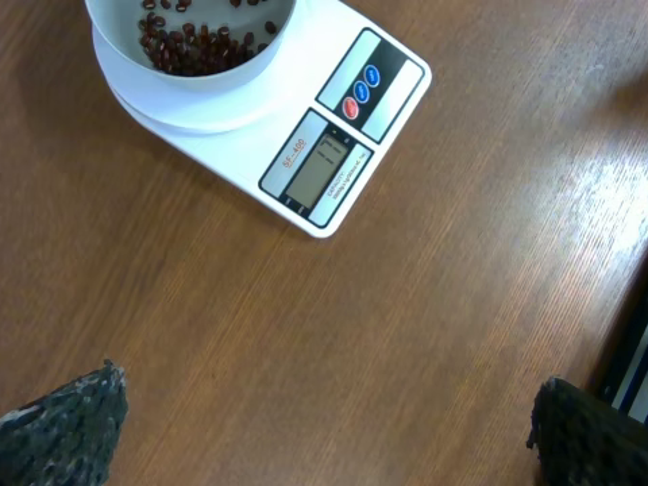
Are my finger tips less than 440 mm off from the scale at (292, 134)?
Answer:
Yes
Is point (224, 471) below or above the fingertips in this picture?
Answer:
Below
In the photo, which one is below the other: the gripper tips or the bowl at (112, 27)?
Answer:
The gripper tips
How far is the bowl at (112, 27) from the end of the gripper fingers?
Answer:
259 mm
